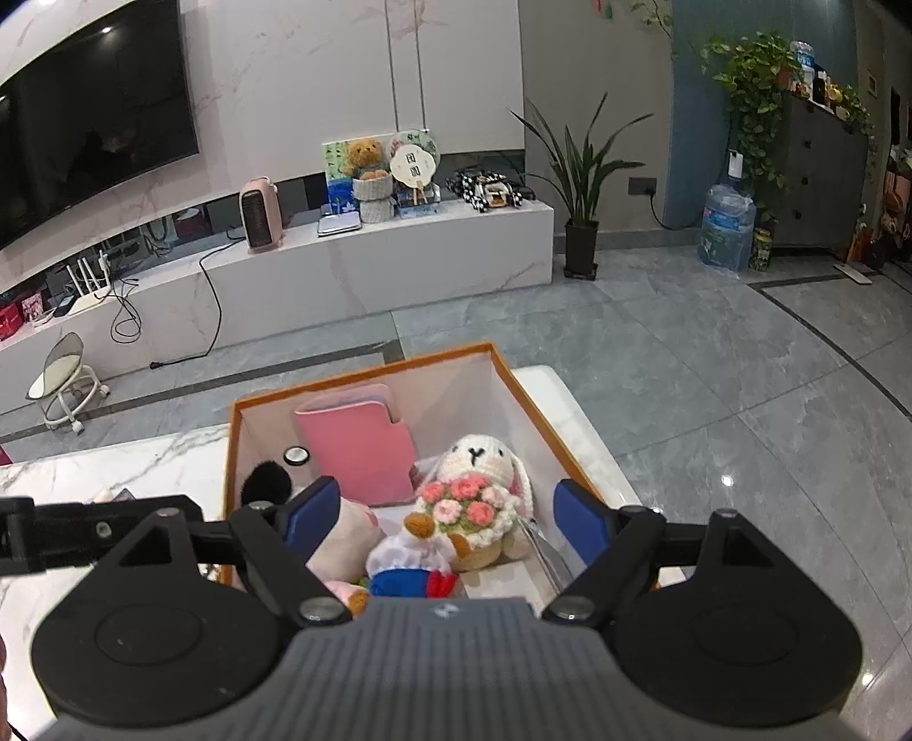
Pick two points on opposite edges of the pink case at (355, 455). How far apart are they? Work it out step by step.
Actual size ≈ 8.2 cm
Opposite edges: (314, 460), (414, 448)
Size in pixels = √((414 − 314)² + (460 − 448)²) = 101 px
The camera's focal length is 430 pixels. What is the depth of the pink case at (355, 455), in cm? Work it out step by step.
Distance = focal length × actual size / size in pixels = 430 × 8.2 / 101 = 34.9 cm
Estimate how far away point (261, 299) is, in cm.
134.2
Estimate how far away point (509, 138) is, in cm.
146.2
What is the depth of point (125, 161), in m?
1.026
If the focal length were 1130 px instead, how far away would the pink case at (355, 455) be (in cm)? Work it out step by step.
Distance = focal length × actual size / size in pixels = 1130 × 8.2 / 101 = 91.7 cm
